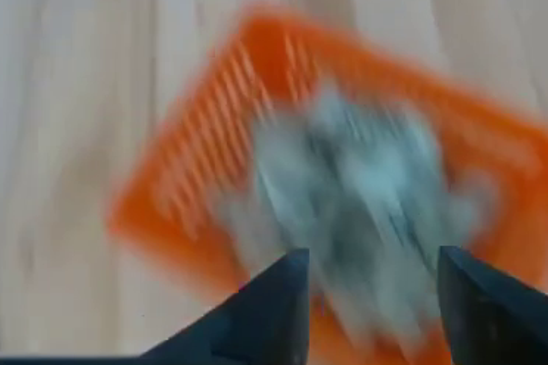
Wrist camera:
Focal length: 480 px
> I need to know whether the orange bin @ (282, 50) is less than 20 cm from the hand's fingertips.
Yes
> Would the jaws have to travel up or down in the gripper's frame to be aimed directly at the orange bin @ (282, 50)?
Up
